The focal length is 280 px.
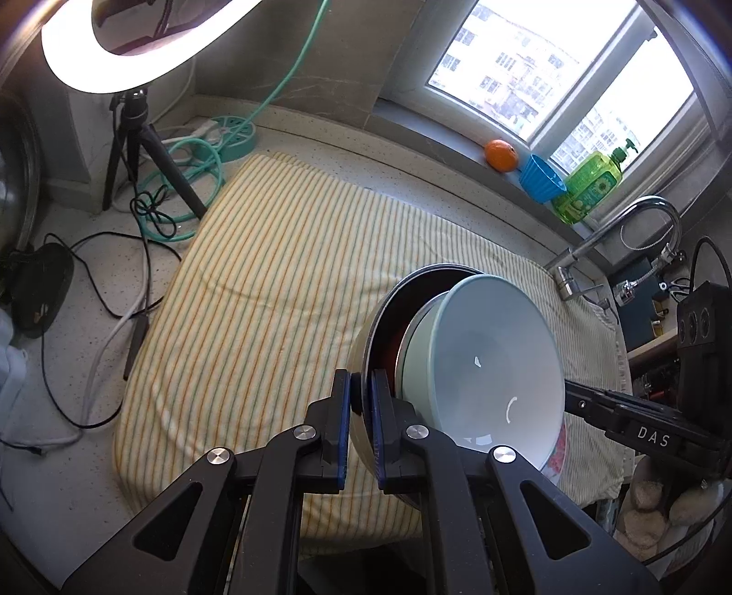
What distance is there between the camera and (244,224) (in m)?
0.291

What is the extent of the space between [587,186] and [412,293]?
625 millimetres

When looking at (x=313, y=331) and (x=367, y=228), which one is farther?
(x=367, y=228)

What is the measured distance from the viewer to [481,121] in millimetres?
480

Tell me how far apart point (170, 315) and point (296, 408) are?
148 mm

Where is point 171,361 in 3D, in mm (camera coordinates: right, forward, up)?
(-169, 206, -51)

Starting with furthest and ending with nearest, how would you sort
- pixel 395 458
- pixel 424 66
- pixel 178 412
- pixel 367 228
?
pixel 424 66 → pixel 367 228 → pixel 178 412 → pixel 395 458

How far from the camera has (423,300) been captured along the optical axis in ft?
0.489

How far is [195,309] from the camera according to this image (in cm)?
23.6

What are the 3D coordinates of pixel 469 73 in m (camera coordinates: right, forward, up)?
(0.230, 0.411, 0.490)

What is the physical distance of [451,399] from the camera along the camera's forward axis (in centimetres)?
12.5

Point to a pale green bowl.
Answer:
(416, 333)

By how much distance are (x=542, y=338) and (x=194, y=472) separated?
0.179 meters

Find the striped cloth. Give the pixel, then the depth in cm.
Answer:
(274, 284), 27.4 cm

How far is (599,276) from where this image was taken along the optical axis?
623 mm

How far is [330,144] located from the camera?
18.48 inches

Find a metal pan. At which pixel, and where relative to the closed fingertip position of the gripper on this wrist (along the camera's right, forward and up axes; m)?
(366, 347), offset (0.003, -0.011, 0.016)

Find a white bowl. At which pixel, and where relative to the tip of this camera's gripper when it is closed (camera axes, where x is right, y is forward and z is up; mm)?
(494, 361), offset (74, 10, 3)

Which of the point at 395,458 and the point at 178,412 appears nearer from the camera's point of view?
the point at 395,458

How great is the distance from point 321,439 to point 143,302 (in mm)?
284

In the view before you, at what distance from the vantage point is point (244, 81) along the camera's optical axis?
362 mm
